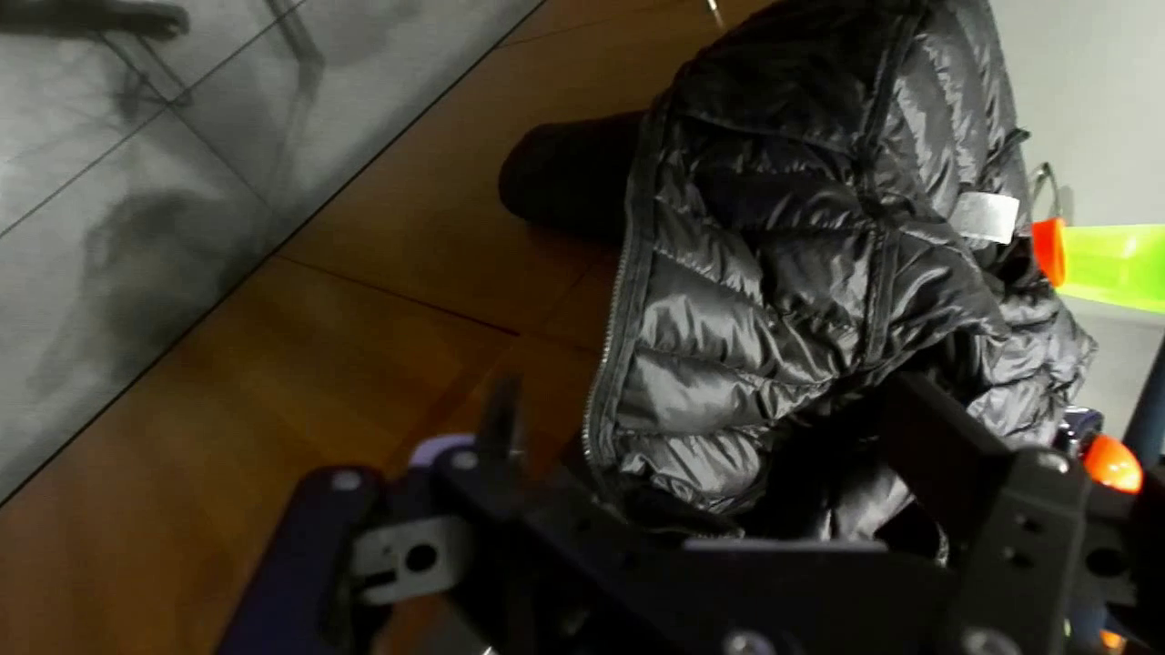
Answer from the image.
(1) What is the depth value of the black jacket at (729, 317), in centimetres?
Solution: It's roughly 33.5 centimetres from the lens.
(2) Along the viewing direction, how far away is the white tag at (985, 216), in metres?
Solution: I'd say 0.483 metres.
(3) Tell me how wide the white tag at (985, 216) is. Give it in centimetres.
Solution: Maybe 4.6 centimetres.
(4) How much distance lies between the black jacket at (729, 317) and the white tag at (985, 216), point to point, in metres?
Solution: Somewhere around 0.274 metres.
